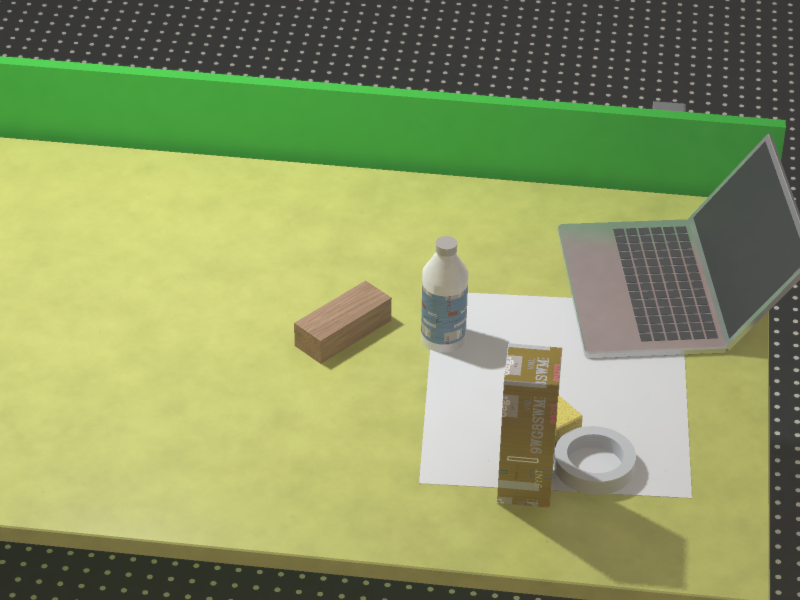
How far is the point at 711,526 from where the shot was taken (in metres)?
2.96

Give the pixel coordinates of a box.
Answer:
(529, 424)

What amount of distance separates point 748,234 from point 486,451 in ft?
1.78

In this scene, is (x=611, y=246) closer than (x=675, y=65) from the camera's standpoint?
Yes

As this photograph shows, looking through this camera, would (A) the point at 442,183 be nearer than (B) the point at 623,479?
No

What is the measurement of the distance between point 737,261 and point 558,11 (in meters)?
2.06

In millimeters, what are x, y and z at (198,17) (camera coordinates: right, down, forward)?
(-463, -649, 5210)

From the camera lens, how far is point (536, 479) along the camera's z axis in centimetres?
294.7

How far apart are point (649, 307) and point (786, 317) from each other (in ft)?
3.87

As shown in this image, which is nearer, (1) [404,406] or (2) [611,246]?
(1) [404,406]

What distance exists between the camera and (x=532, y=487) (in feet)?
9.70

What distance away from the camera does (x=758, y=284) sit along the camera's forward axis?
321.4cm

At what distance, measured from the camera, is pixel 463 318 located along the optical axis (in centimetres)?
319.7

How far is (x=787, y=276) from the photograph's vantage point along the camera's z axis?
10.373 feet

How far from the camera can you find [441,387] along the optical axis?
316.0 centimetres

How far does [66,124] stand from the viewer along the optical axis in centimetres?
359.7

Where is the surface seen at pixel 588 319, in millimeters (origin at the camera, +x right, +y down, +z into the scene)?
(271, 28, 3261)

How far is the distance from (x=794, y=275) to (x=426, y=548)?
0.67 meters
